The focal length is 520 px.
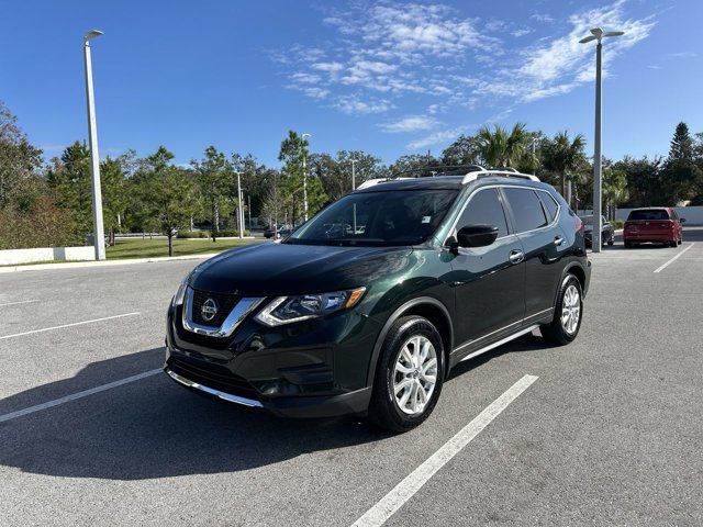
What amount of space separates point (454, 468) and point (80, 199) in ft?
135

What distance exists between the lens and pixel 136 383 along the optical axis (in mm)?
4762

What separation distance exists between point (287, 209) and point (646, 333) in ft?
142

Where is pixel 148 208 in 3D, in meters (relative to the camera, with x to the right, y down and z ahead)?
(-13.31, -3.64, 34.00)

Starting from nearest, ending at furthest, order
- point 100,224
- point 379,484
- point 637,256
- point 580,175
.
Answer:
point 379,484 < point 637,256 < point 100,224 < point 580,175

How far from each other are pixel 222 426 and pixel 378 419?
1.18m

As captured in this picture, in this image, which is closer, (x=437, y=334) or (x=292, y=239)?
(x=437, y=334)

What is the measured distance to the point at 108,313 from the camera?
8.37 metres

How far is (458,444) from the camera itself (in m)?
3.46

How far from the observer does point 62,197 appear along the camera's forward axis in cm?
3572

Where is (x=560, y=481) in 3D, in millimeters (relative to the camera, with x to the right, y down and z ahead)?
(1200, 1250, 2969)

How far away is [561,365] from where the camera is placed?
5.17m

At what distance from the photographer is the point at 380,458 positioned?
3.28 metres

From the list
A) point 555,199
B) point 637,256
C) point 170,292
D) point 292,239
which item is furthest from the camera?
point 637,256

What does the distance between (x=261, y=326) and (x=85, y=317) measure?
612cm

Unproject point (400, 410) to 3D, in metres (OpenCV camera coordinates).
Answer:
(0.33, 0.99, 3.50)

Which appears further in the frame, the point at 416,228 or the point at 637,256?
the point at 637,256

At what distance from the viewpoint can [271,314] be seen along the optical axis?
3.15 m

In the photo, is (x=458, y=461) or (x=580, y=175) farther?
(x=580, y=175)

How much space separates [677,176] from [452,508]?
272 ft

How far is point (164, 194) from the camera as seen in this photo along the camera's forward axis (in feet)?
103

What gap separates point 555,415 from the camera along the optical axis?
390 centimetres

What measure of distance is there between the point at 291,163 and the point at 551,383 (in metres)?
32.2
